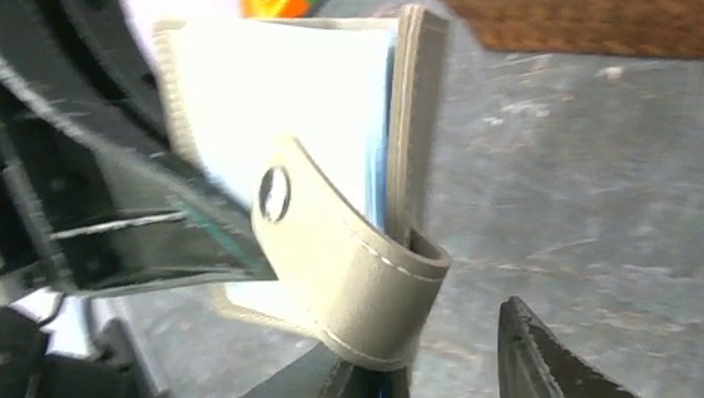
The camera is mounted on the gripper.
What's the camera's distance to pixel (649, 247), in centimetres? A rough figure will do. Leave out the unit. 25
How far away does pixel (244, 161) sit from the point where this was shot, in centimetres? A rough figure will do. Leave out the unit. 19
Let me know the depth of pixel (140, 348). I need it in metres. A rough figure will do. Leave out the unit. 0.59
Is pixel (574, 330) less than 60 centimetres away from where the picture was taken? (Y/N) Y
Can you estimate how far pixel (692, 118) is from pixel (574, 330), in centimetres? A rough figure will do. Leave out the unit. 11
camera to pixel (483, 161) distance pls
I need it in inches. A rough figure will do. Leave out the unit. 14
